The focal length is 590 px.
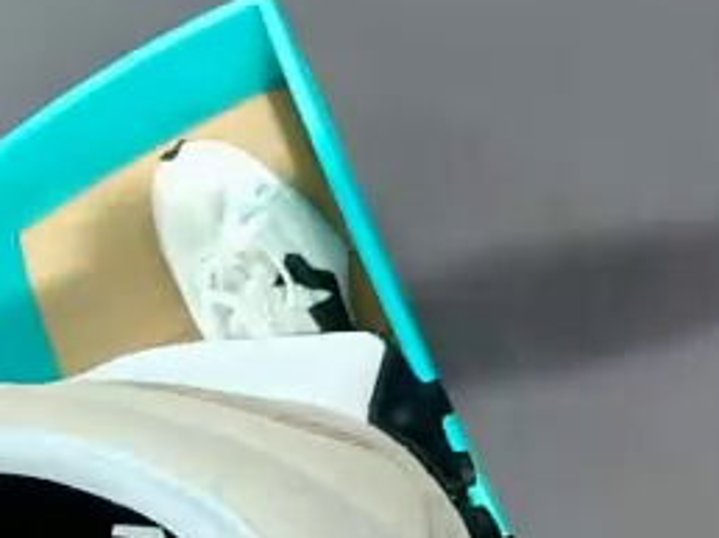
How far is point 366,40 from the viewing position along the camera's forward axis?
1.467 feet

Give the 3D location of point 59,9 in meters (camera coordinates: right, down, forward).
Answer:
(-0.296, -0.247, 0.473)

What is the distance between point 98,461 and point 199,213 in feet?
1.020

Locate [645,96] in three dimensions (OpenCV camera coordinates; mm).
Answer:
(225, -148, 428)

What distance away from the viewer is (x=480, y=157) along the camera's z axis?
43.7 cm

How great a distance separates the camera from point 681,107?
0.425 metres

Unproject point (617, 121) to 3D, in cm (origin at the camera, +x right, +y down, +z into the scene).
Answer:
(20.0, -12.3, 42.9)

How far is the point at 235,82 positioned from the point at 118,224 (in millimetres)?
147

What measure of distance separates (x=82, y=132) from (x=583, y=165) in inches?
14.47

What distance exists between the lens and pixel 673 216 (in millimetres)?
423

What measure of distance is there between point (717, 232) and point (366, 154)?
0.292 m

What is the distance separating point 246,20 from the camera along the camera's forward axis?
1.075ft

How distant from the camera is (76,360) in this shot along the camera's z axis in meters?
0.447

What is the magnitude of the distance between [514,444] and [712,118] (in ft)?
1.053

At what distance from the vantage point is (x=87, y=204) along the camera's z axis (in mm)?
454

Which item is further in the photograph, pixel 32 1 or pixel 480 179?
pixel 32 1

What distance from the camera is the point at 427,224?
0.439 m

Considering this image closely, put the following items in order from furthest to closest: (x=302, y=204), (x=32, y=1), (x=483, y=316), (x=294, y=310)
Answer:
(x=32, y=1) > (x=483, y=316) > (x=302, y=204) > (x=294, y=310)

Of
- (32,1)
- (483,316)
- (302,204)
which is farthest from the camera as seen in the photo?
(32,1)

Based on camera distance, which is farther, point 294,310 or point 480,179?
point 480,179

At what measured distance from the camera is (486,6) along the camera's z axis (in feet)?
1.444

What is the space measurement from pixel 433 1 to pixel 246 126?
0.583 ft
